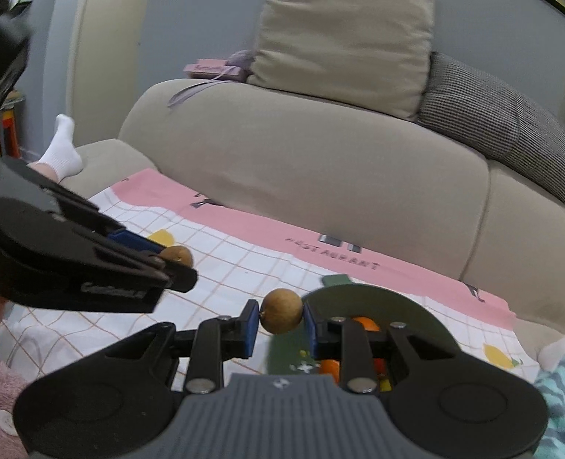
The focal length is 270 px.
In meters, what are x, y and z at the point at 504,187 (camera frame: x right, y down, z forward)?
(0.471, -0.095, 0.441)

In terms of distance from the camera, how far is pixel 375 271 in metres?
0.440

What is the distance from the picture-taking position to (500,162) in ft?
1.550

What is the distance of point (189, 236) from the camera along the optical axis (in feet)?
1.426

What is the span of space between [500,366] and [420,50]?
2.130 feet

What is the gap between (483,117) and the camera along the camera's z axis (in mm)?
441

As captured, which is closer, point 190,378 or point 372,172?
point 190,378

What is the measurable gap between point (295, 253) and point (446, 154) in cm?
37.1

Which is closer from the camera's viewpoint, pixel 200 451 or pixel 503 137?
pixel 200 451

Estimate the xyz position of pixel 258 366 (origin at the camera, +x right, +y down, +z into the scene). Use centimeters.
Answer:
(-2.4, 13.8, 25.4)

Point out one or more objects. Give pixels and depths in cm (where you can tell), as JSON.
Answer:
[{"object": "orange", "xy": [365, 323]}, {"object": "sofa", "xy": [323, 159], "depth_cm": 53.4}, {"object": "pink book", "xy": [213, 69], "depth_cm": 66.4}, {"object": "cloth", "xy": [249, 266], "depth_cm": 39.8}, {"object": "green bowl", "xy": [378, 299], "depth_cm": 26.9}]

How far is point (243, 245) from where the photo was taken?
443mm

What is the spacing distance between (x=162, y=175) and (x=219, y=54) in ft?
1.377

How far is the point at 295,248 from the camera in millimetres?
464

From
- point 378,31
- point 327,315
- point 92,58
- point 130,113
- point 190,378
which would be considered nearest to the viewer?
point 190,378

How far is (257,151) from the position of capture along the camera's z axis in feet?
1.865

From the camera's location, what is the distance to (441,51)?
50.2cm

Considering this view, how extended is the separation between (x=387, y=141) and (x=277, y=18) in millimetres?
406
